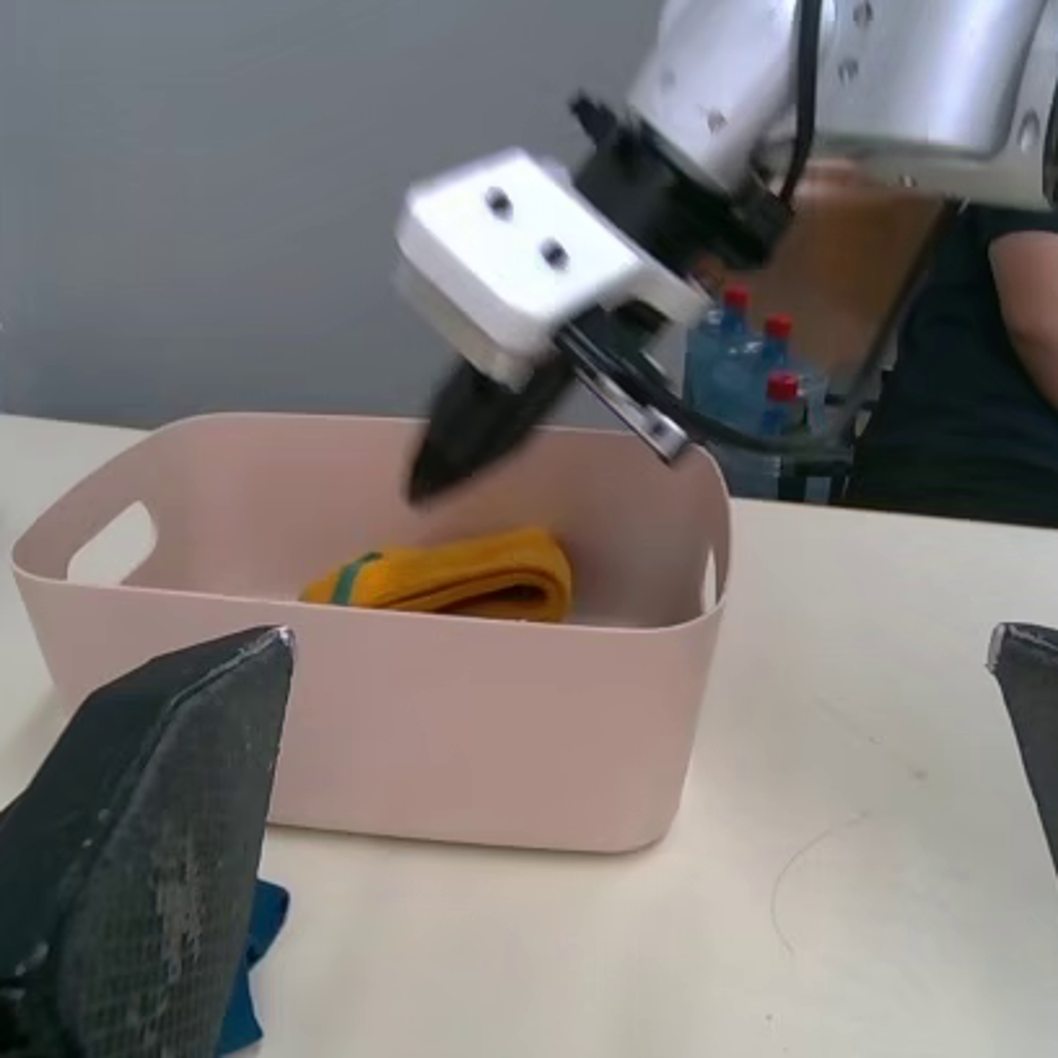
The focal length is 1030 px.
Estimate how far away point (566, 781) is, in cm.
31.9
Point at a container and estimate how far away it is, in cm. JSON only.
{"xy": [247, 535], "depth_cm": 46.8}
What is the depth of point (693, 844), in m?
0.35
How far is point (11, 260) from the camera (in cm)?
78.3
